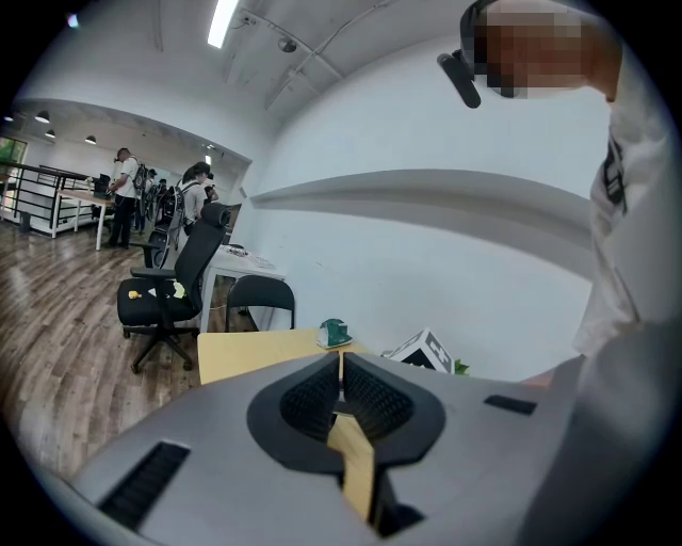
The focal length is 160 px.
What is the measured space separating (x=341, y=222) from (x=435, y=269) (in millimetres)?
609

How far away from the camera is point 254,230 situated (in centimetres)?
219.3

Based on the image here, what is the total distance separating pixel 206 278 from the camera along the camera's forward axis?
3.027ft

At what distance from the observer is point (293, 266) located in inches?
48.88

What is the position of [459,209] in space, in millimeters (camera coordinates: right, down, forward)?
(470, -250, 528)

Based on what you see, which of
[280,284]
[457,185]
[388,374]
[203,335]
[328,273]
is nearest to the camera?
[388,374]

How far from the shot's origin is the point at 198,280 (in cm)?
85.0

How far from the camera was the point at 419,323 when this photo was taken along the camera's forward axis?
575mm

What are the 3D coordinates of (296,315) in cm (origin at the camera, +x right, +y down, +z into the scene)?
(-31.4, 30.5, 110.7)

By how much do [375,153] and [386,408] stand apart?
2.915ft

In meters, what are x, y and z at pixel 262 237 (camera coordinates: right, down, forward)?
(-0.970, -0.439, 1.863)

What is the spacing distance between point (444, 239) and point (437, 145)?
366 millimetres

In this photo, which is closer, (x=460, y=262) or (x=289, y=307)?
(x=460, y=262)

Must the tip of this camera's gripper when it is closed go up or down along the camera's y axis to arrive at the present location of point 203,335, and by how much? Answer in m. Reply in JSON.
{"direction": "down", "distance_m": 0.144}

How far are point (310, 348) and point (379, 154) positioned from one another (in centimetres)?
89.5

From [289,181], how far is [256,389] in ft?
5.077

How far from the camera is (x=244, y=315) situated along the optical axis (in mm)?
1785

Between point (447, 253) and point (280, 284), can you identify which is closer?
point (447, 253)

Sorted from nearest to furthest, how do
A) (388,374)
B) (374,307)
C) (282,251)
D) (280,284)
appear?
1. (388,374)
2. (374,307)
3. (280,284)
4. (282,251)

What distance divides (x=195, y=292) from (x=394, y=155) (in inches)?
55.31

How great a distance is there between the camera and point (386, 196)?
774 mm

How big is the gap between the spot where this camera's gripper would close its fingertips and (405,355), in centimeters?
8.9

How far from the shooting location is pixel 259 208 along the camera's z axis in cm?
227.1

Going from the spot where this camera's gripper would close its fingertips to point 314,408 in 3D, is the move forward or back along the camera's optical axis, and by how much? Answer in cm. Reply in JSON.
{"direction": "back", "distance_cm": 3.8}

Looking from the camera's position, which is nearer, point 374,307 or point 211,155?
point 374,307

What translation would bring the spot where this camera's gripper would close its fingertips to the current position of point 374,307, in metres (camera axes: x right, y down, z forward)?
(0.146, 0.108, 0.608)

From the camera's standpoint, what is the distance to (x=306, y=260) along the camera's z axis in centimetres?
113.9
